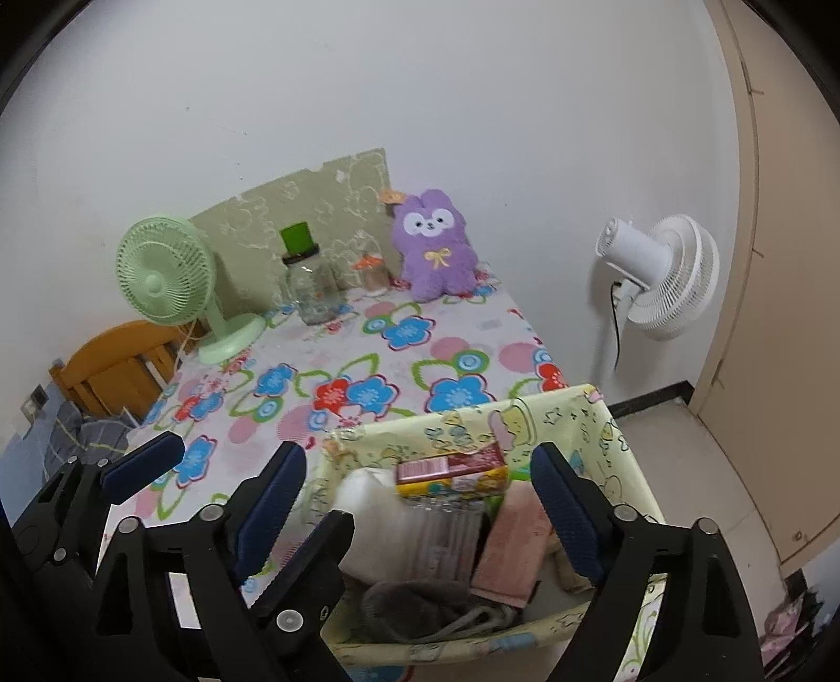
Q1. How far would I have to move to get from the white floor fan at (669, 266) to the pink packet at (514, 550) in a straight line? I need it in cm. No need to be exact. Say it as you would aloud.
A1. sixty-two centimetres

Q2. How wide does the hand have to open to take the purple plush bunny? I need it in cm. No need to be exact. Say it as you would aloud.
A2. twelve centimetres

